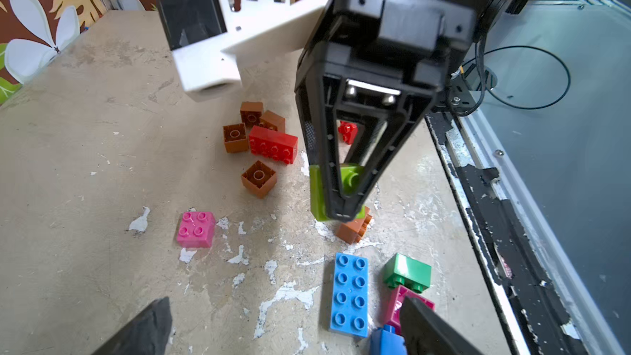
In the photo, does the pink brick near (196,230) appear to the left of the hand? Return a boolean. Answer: True
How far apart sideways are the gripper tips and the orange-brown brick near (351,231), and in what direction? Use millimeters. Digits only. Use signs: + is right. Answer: 65
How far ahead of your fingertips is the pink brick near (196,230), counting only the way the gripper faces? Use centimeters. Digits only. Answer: 13.9
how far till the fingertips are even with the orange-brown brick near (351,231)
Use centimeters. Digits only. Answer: 13.3
